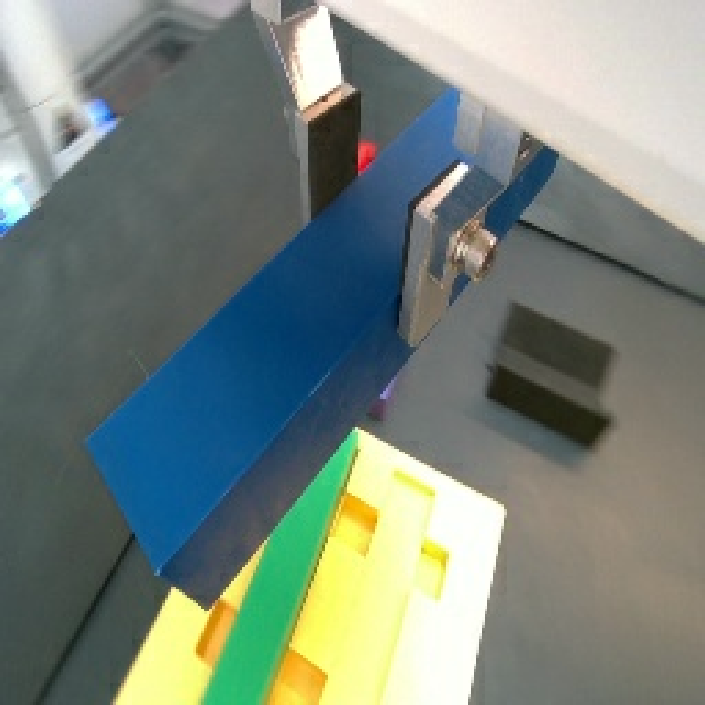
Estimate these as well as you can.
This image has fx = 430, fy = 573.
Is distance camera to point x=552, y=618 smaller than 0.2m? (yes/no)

no

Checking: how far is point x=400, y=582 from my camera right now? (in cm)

35.1cm

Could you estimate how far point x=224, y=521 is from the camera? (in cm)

12.2cm

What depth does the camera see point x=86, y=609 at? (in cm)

37.2cm

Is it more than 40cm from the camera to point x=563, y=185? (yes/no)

yes

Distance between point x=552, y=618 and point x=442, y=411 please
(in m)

0.178m

